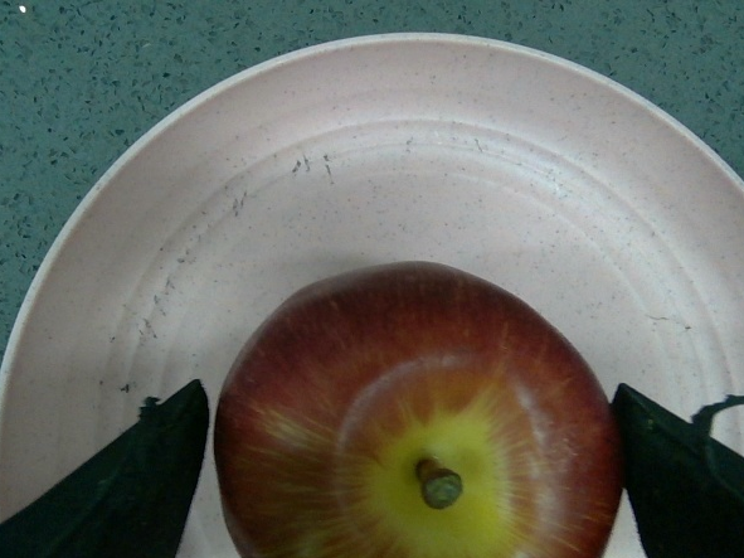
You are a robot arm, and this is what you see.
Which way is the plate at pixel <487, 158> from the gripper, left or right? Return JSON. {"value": "right"}
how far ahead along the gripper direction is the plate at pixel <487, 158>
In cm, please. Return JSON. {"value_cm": 8.9}
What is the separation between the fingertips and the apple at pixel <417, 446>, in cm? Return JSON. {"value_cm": 2.3}
